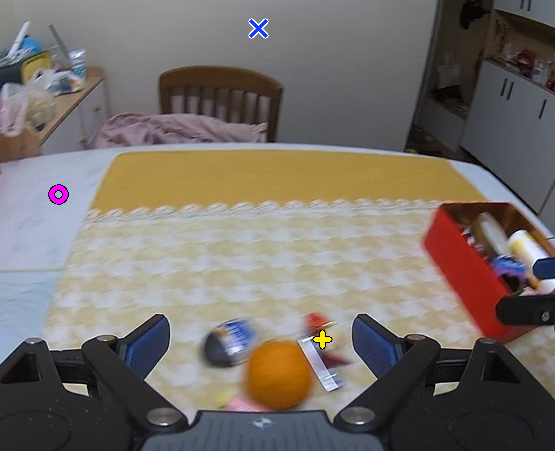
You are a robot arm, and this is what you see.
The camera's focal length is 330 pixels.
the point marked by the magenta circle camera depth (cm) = 43.0
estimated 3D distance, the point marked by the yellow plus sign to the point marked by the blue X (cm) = 109.5
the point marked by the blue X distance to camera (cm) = 102.2
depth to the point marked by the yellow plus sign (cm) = 27.8
